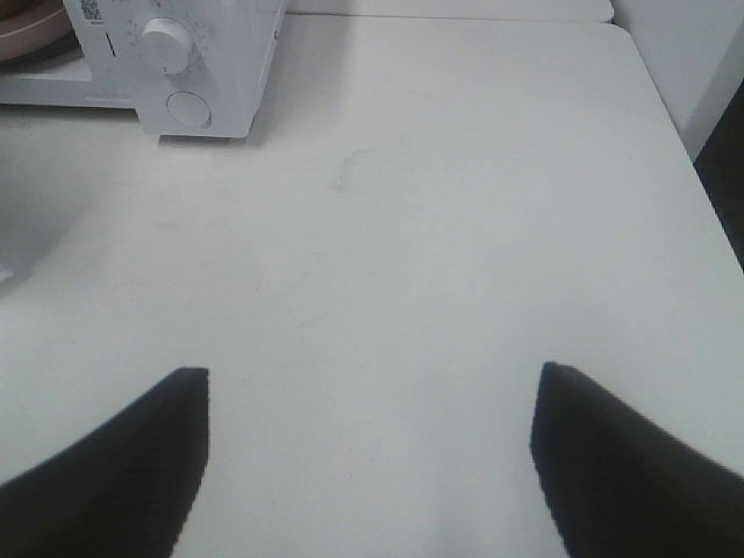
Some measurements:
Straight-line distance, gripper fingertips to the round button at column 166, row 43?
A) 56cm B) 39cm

B)

